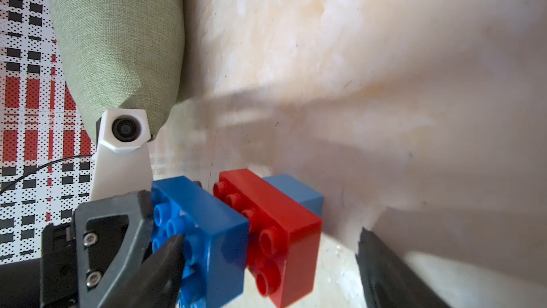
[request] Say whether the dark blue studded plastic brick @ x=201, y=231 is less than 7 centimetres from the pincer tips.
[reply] Yes.
